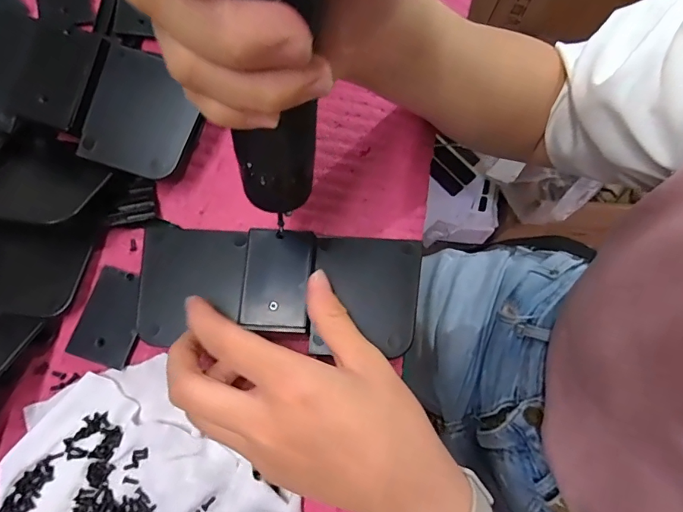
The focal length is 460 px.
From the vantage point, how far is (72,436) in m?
0.267

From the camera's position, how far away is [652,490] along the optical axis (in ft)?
0.792

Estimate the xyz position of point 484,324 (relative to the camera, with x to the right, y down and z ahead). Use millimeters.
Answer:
(149, 71, 476)

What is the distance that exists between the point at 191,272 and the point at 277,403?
113 mm

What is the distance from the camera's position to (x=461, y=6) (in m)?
0.357

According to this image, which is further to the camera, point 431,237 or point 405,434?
point 431,237

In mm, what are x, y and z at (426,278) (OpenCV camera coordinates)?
(99, 26, 533)

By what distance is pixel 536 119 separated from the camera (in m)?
0.312

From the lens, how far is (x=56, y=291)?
0.280 meters

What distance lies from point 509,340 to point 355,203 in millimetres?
222

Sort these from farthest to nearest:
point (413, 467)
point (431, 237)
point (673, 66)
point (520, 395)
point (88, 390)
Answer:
point (431, 237) → point (520, 395) → point (88, 390) → point (673, 66) → point (413, 467)

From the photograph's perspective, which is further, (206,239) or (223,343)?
(206,239)

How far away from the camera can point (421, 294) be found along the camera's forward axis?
1.697ft

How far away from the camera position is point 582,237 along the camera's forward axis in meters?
0.964

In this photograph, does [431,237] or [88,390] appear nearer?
[88,390]

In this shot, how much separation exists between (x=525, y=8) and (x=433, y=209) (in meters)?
0.423

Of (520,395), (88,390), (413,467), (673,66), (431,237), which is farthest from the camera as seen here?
(431,237)

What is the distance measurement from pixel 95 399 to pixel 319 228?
0.546ft

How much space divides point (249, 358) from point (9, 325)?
0.157 m

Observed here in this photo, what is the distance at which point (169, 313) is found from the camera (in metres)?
0.269

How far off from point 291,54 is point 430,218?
918mm

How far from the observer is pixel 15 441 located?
268 mm

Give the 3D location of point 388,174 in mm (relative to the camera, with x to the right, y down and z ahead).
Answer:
(32, -55, 310)
